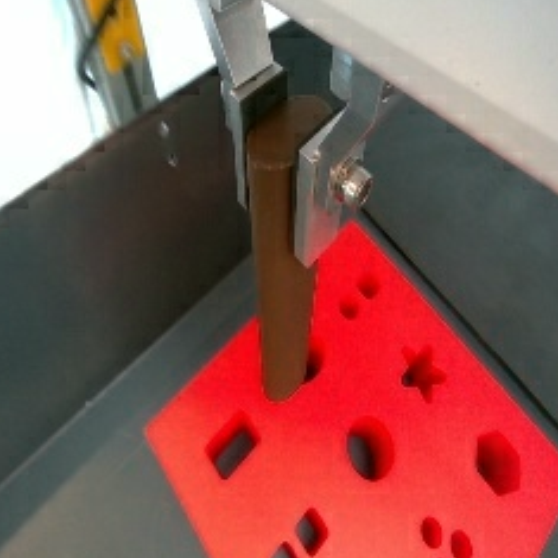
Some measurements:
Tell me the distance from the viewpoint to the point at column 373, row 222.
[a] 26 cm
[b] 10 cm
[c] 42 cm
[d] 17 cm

c

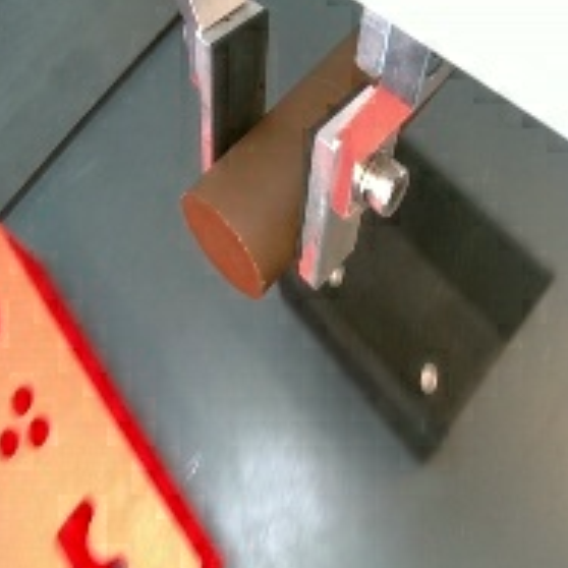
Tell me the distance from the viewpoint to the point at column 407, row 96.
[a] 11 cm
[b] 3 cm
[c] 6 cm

a

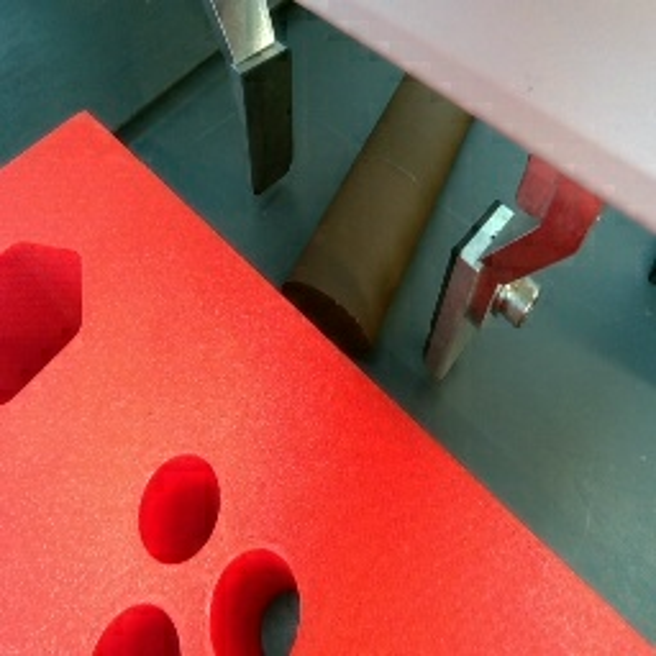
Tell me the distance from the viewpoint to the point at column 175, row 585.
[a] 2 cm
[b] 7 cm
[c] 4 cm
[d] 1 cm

b

